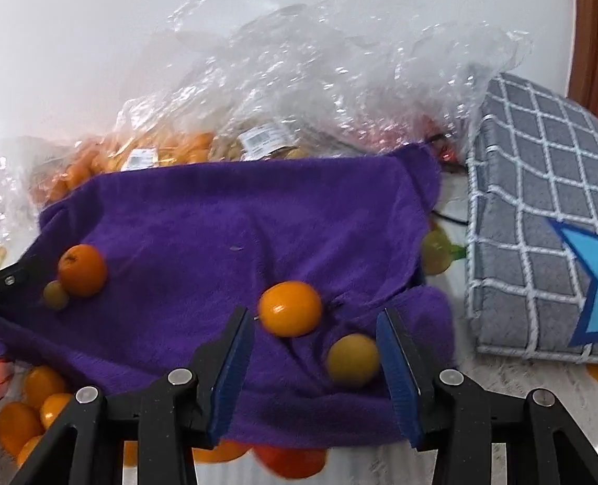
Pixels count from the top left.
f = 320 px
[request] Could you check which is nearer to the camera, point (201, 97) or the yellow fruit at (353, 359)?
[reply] The yellow fruit at (353, 359).
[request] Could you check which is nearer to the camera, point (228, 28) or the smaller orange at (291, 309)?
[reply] The smaller orange at (291, 309).
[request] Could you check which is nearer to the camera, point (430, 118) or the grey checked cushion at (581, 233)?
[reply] The grey checked cushion at (581, 233).
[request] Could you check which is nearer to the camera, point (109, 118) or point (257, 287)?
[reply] Point (257, 287).
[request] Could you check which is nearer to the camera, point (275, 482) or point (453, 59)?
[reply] Point (275, 482).
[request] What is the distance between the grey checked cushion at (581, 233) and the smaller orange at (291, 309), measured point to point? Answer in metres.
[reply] 0.223 meters.
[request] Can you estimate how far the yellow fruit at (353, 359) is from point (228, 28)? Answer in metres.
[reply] 0.393 meters.
